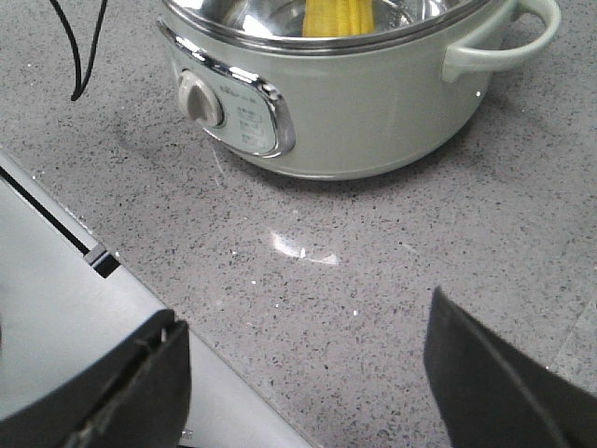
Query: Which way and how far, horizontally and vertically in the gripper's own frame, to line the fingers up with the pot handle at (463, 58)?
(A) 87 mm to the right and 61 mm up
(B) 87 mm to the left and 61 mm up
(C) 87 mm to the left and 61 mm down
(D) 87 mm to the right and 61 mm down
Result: A
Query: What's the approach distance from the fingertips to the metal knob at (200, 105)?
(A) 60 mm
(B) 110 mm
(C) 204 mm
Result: C
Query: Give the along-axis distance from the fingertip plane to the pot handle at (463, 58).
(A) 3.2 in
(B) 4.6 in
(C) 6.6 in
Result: C
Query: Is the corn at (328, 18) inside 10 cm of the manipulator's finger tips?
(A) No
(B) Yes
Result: A
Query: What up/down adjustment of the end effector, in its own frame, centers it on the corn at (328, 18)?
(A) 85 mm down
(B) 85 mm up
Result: B
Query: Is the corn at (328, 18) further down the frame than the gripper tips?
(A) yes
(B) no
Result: B
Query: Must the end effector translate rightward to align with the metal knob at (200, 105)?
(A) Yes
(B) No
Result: B
